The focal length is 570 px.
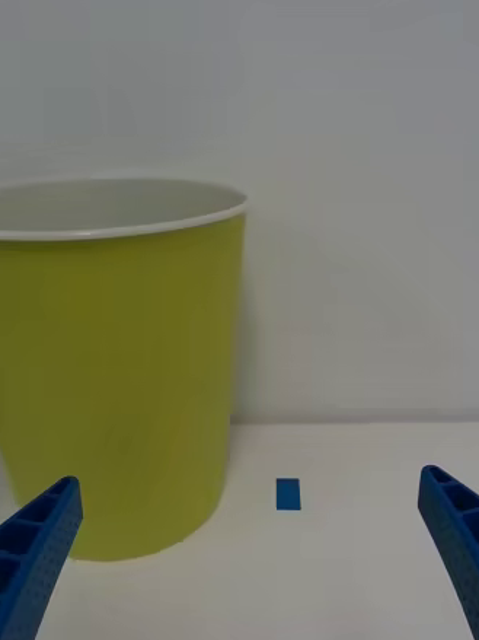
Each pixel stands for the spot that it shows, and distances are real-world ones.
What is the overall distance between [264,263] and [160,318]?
19.2 centimetres

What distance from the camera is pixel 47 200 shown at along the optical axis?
0.44 metres

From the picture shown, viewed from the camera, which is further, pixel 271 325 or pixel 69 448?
pixel 271 325

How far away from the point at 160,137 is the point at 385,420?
33.6 centimetres

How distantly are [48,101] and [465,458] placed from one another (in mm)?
451

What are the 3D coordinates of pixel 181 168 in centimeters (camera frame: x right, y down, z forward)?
(-4.7, -12.2, 46.1)

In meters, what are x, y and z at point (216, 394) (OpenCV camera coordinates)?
(-0.016, 0.050, 0.386)

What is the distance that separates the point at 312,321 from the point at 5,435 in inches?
10.75

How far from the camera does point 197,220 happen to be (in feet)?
1.01

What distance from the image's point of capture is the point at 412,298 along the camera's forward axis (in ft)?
1.67

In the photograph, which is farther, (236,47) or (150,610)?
(236,47)

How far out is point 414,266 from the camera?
49.7 centimetres

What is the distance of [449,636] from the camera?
33.0cm

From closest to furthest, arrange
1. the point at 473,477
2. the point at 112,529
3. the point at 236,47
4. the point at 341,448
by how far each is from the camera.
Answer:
the point at 112,529 → the point at 236,47 → the point at 473,477 → the point at 341,448

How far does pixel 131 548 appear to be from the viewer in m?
0.39

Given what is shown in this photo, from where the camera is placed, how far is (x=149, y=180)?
45.4 centimetres

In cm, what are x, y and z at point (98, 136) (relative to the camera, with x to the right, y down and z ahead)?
(-11.1, -14.4, 45.0)

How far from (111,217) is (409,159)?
0.803 ft

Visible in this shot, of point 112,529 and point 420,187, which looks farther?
point 420,187

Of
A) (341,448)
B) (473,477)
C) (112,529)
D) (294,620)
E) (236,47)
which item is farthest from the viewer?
(341,448)

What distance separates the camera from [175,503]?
390 millimetres

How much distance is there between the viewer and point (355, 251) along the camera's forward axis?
1.612 ft

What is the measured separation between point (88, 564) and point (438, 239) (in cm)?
37.5
